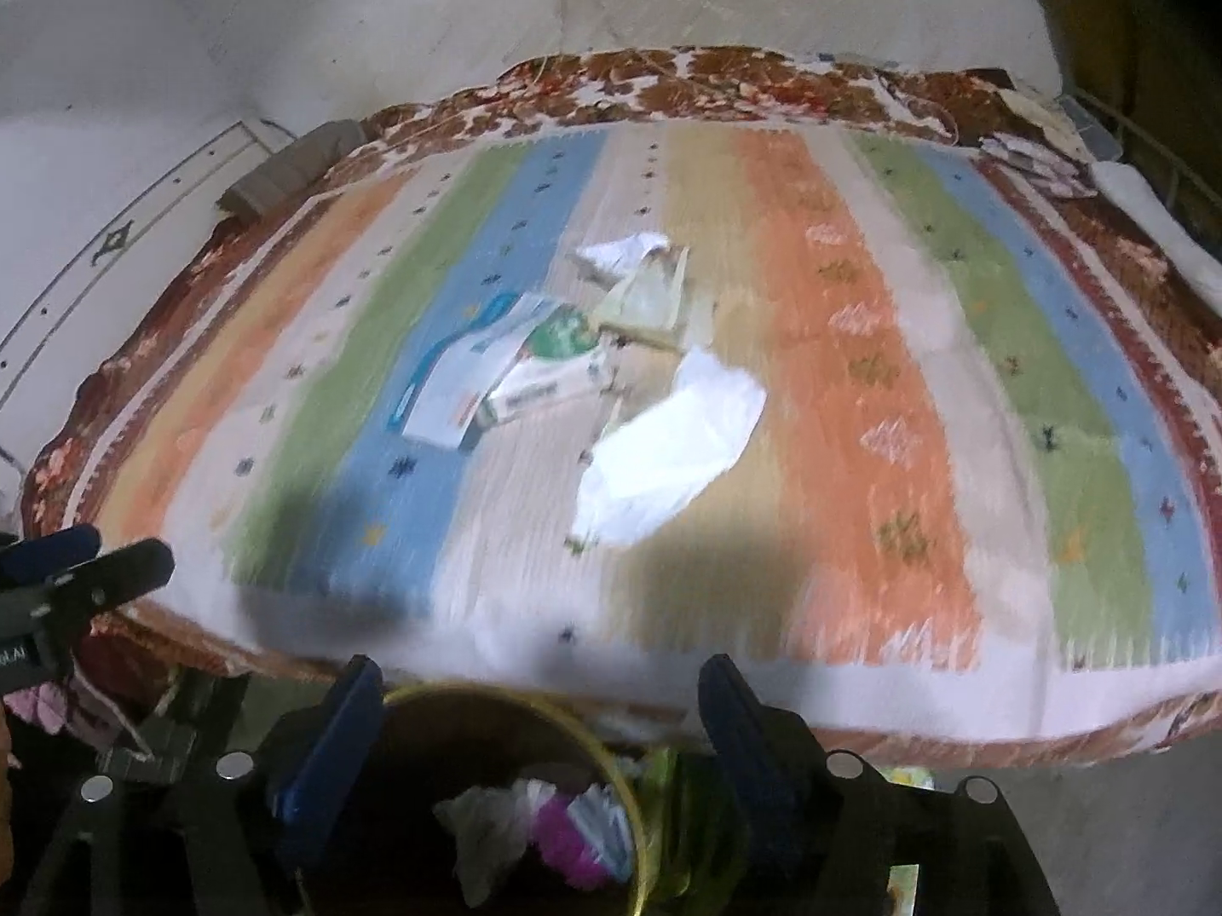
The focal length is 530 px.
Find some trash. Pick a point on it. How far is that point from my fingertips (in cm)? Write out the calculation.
Where the fingertips would meet: pixel (543, 674), depth ≈ 12.9 cm
Trash: pixel (660, 458), depth ≈ 28.3 cm
Forward = object depth - fingertip depth = 28.3 - 12.9 = 15.4 cm
Right of the fingertips ≈ 6.6 cm
Down from the fingertips ≈ -7.6 cm
Total distance = sqrt(forward^2 + right^2 + down^2) = sqrt(15.4^2 + 6.6^2 + (-7.6)^2) = 18.4 cm
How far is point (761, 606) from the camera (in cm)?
25.4
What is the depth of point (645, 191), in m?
0.517
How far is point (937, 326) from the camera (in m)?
0.316
